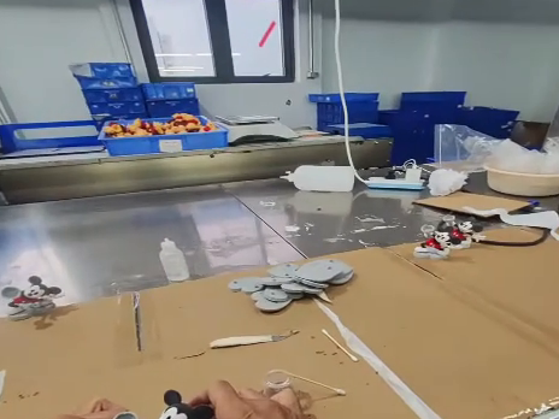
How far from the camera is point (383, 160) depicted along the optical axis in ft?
5.301

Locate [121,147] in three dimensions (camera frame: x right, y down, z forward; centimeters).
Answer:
(-48.3, -24.0, 127.7)

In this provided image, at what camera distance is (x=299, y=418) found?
25.3cm

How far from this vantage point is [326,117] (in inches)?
139.71

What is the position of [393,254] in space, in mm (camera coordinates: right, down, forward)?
(197, 103, 630)

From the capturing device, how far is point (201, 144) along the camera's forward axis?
1316 mm

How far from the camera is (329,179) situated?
1115mm

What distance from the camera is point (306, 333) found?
16.30 inches

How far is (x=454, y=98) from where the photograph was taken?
11.702 feet

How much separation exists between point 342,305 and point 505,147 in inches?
32.71

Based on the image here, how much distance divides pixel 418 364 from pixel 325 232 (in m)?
0.815

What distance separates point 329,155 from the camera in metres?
1.578

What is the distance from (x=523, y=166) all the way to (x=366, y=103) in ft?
8.483

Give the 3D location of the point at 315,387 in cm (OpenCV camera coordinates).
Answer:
(3.5, 22.7, 32.4)

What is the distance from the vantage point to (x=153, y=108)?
9.675ft
